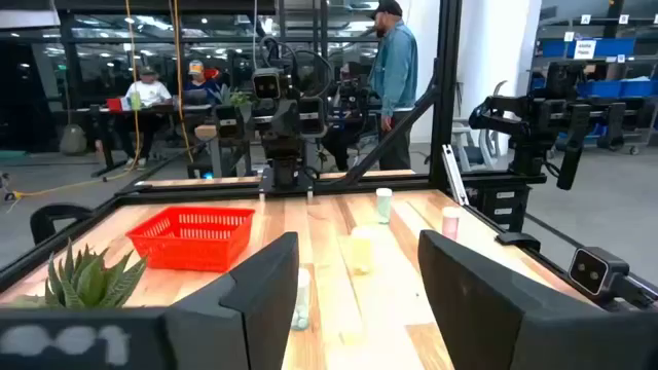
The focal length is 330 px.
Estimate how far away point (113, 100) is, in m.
3.757
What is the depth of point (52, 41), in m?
3.947
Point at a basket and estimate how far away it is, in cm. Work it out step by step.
Pixel: (211, 246)
Endpoints: (128, 234), (248, 241)
Size in pixels = √((248 - 128)² + (241 - 234)²) = 120 px
True size ≈ 16.3 cm
Depth = focal length · true size / size in pixels = 330 · 16.3 / 120 = 44.8 cm
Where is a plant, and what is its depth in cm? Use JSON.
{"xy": [85, 286], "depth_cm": 26.9}
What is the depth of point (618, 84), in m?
4.242
